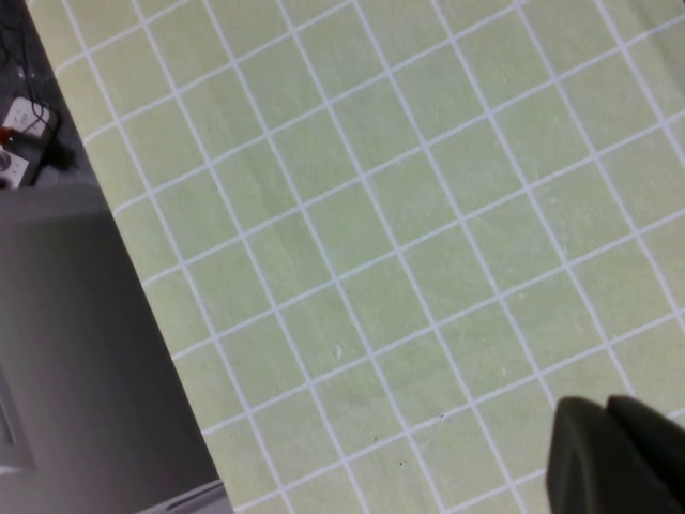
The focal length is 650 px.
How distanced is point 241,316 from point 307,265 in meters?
0.050

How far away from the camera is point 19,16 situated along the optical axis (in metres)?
1.102

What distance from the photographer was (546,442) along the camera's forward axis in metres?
0.359

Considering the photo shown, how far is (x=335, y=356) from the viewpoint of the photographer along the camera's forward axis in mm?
374

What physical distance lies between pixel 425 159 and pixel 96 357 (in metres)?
0.314

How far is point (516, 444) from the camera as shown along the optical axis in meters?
0.360

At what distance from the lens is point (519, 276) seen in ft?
1.195

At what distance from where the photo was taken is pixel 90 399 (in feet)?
1.651

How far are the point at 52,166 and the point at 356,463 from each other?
914 mm

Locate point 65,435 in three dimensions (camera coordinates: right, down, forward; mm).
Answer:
(-204, 122, 486)

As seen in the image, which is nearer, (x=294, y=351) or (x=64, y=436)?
(x=294, y=351)

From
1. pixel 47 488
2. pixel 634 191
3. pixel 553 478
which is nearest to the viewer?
pixel 553 478

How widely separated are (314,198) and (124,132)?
0.124m

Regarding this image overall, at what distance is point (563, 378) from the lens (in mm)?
359

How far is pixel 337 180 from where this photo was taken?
0.379 m

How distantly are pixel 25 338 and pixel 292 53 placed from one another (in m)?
0.305

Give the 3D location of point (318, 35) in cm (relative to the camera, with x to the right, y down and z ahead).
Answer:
(-1.3, -13.9, 38.4)

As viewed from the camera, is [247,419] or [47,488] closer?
[247,419]

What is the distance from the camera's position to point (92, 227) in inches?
22.81

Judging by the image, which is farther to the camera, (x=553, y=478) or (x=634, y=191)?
(x=634, y=191)

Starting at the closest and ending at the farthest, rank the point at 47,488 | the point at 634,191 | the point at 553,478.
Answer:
the point at 553,478, the point at 634,191, the point at 47,488

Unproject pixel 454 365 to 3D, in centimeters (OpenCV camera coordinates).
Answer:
(6.4, 5.3, 36.6)

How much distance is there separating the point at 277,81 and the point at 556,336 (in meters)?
0.217
